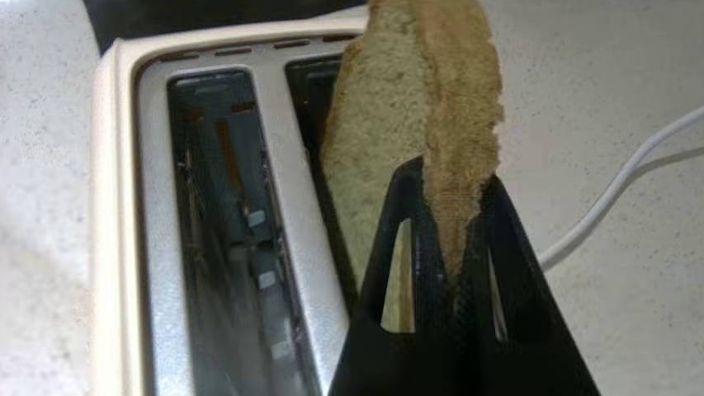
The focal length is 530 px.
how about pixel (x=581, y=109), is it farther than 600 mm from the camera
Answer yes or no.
no
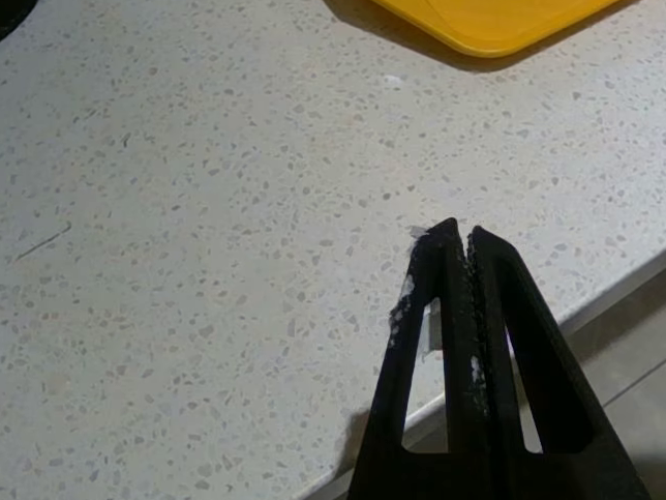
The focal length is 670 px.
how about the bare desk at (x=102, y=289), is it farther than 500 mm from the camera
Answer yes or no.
no
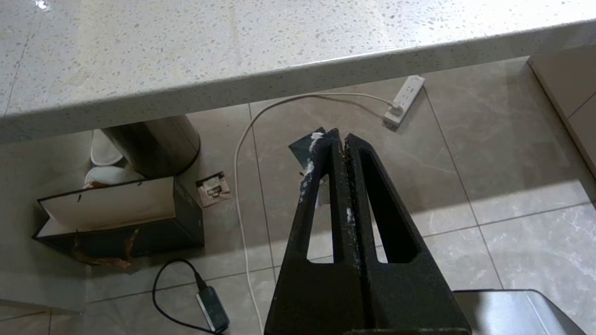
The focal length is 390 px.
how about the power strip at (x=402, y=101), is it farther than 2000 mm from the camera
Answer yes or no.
no
